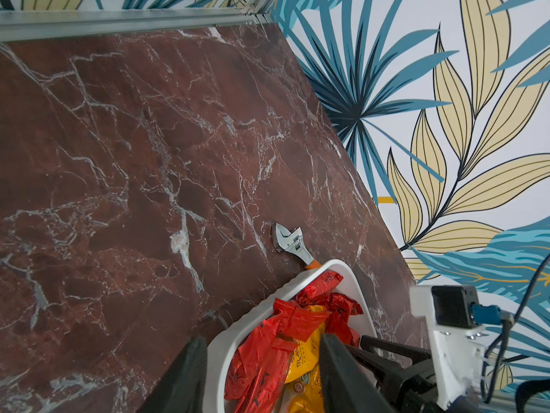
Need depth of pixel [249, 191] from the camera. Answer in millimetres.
351

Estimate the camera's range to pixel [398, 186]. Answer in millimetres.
610

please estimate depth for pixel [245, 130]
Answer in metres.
0.378

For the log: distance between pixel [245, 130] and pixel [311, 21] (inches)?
12.7

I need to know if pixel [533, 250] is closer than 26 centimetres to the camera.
No.

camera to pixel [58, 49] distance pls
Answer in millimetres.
227

